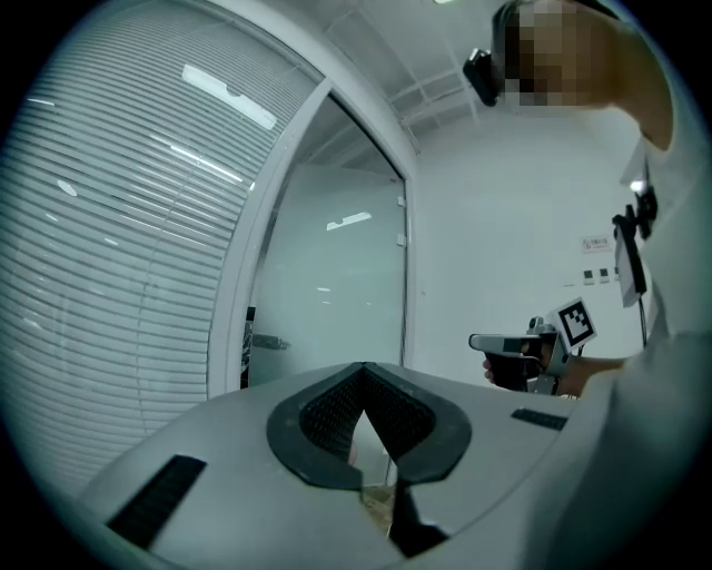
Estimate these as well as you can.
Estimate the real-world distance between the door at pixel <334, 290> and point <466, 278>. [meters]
My estimate is 0.912 m.

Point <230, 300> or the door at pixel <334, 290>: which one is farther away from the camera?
Farther: the door at pixel <334, 290>

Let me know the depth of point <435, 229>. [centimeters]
That's 121.4 cm.

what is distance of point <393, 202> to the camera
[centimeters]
Depth: 101.4 cm.

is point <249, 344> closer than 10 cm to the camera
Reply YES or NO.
NO

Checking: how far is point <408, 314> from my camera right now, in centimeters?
Looks like 100.0 cm.

